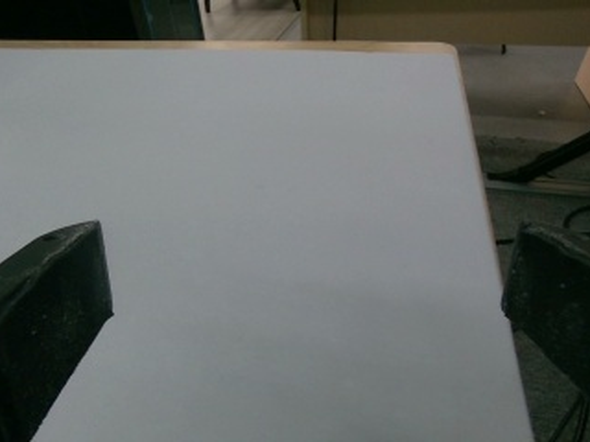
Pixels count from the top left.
camera depth of the point at (165, 157) = 26.7 centimetres
closest between the point at (498, 308) and the point at (515, 54) = the point at (498, 308)
range to the point at (515, 371) = 14.3 centimetres
more distant of the point at (445, 374) / the point at (222, 321) = the point at (222, 321)
distance camera to the point at (277, 170) = 24.6 centimetres
Euclidean the point at (222, 321)–the point at (515, 54) = 248.5 centimetres
